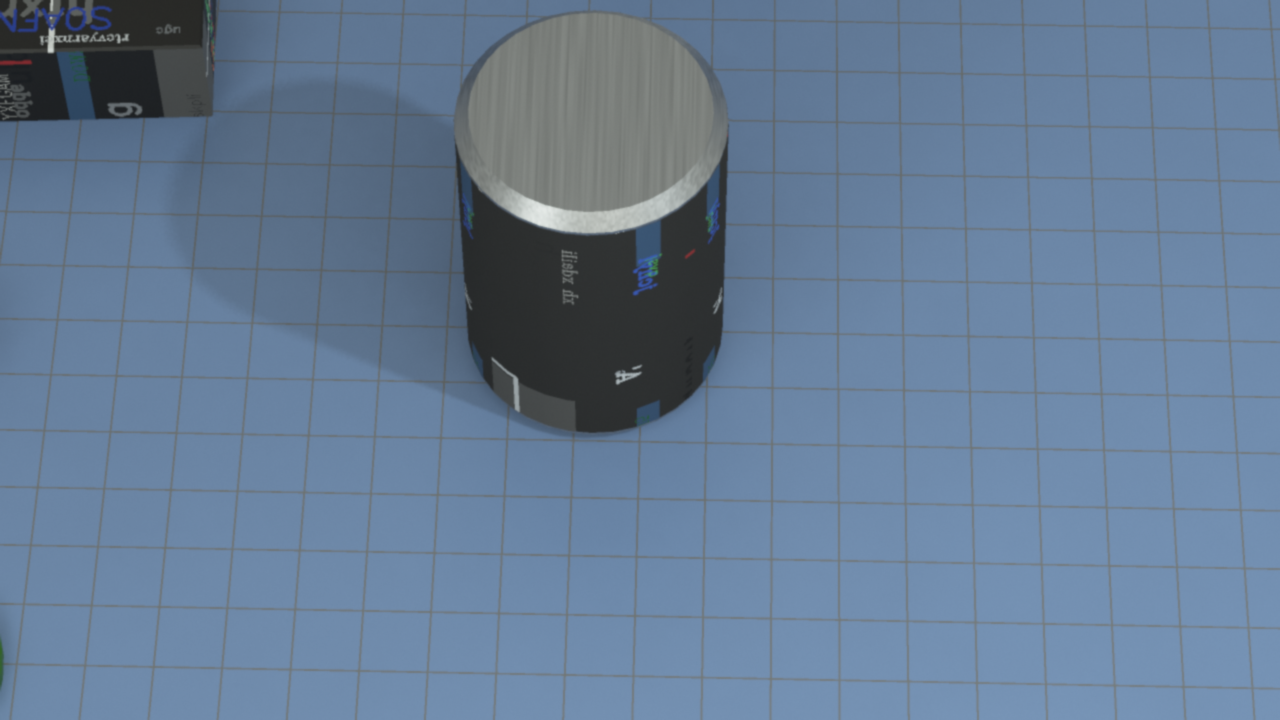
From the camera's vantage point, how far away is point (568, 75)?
3.623 feet

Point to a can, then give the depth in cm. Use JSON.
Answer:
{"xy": [593, 219], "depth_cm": 108.1}

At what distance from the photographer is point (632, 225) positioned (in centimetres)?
108.2

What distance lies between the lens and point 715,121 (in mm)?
1097

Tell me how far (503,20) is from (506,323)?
0.494 feet

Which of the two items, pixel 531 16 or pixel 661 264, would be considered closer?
pixel 661 264

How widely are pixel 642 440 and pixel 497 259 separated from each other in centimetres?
8.8

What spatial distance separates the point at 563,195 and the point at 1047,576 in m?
0.182

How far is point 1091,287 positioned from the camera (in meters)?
1.199

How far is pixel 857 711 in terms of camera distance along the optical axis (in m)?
1.124

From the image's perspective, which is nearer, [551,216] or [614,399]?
[551,216]

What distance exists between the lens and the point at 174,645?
3.725 ft

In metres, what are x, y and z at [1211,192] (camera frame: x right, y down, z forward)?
(0.170, -0.050, 1.217)

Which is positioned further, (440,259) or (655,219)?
(440,259)

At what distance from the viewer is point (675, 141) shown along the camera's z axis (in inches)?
43.01

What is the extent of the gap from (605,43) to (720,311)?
0.316ft

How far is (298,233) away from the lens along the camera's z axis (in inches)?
47.62

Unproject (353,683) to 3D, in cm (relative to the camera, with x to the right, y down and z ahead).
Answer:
(-7.9, 8.9, 112.9)
